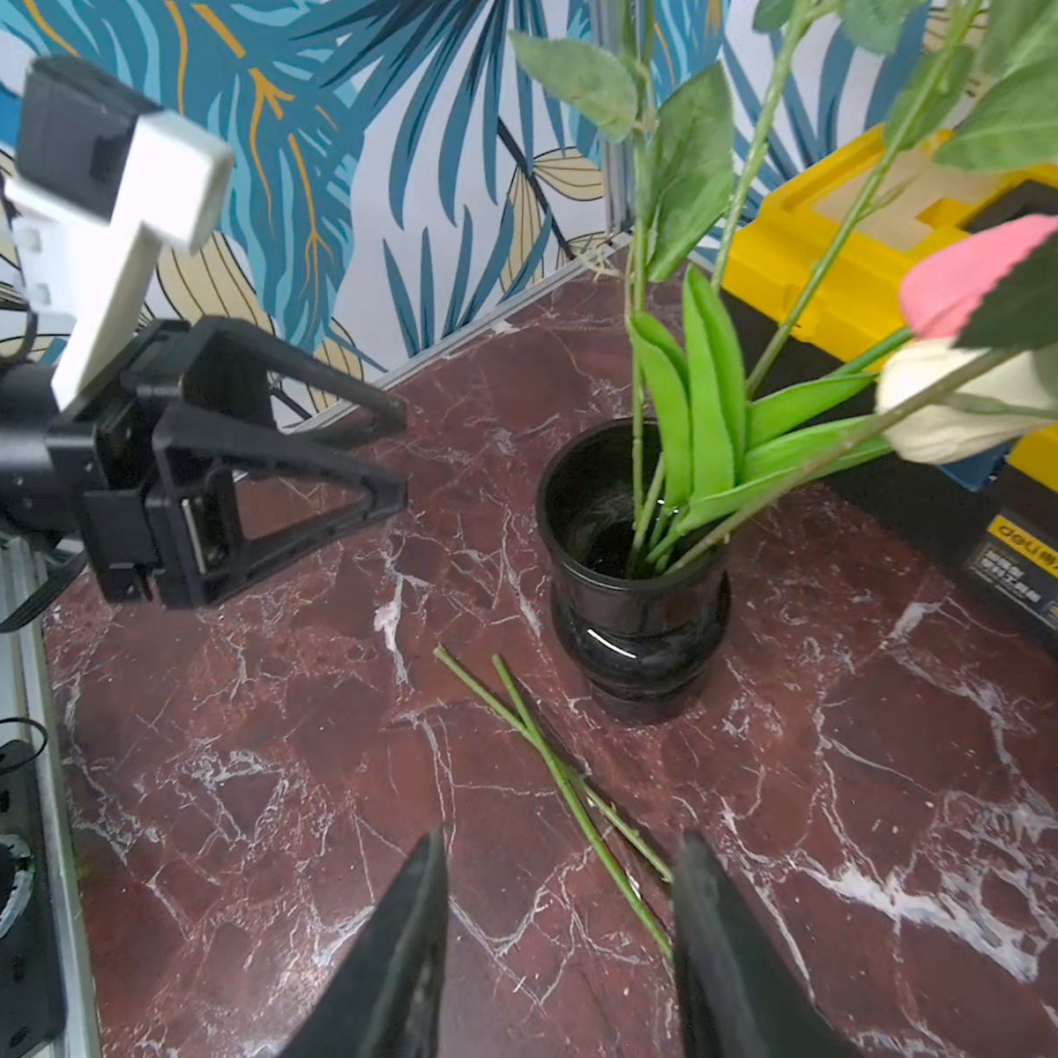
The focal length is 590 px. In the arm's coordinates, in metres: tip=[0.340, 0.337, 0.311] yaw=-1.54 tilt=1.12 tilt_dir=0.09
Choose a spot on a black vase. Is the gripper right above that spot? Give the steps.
Black vase: at (637, 629)
Where the gripper would land: (613, 964)
Offset right in the picture ≈ 0.022 m
Offset up in the picture ≈ 0.119 m
Picture right, in the arm's axes = (cos(yaw), sin(yaw)) = (cos(-1.54), sin(-1.54)) = (0.031, -1.000)
Picture up, in the arm's axes = (-sin(yaw), cos(yaw)) = (1.000, 0.031)
Move = offset right × picture right + offset up × picture up = 0.022 × (0.031, -1.000) + 0.119 × (1.000, 0.031) = (0.120, -0.018) m
New position = tip + move = (0.340, 0.337) + (0.120, -0.018) = (0.460, 0.319) m
Length of the move = √(0.120² + (-0.018)²) = 0.121 m
Lined up (within 0.02 m)? 0.121 ≥ 0.02, so no
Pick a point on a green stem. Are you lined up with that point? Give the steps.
Green stem: at (555, 765)
Where the gripper would land: (613, 964)
Offset right in the picture ≈ -0.032 m
Offset up in the picture ≈ 0.098 m
Picture right, in the arm's axes = (cos(yaw), sin(yaw)) = (cos(-1.54), sin(-1.54)) = (0.031, -1.000)
Picture up, in the arm's axes = (-sin(yaw), cos(yaw)) = (1.000, 0.031)
Move = offset right × picture right + offset up × picture up = -0.032 × (0.031, -1.000) + 0.098 × (1.000, 0.031) = (0.097, 0.035) m
New position = tip + move = (0.340, 0.337) + (0.097, 0.035) = (0.437, 0.372) m
Length of the move = √(0.097² + 0.035²) = 0.103 m
Lined up (within 0.02 m)? 0.103 ≥ 0.02, so no
